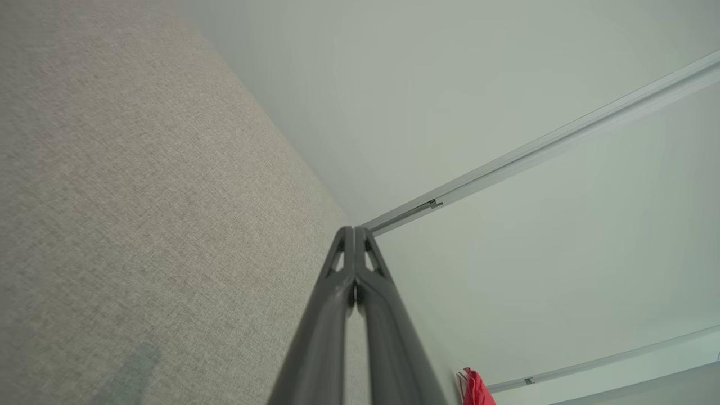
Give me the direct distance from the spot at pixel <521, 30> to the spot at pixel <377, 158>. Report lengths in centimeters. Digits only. 42.4
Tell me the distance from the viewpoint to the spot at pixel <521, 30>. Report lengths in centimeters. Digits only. 57.8
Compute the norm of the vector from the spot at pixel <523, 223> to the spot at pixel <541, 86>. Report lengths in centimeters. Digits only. 38.9
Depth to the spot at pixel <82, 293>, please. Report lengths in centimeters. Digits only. 13.1
